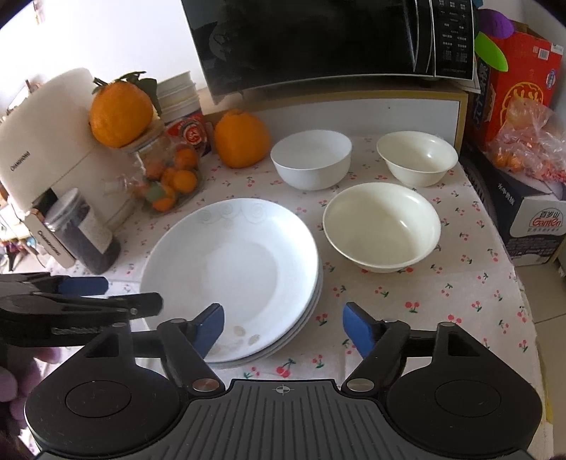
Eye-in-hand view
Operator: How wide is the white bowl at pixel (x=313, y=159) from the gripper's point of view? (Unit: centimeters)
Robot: 10.5cm wide.
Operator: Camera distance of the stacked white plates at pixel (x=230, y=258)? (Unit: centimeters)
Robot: Around 27.3cm.
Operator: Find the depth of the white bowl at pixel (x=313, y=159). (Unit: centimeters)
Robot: 38.5cm, roughly.
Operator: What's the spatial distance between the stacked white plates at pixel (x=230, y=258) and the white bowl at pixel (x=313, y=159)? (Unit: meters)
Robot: 0.208m or so.
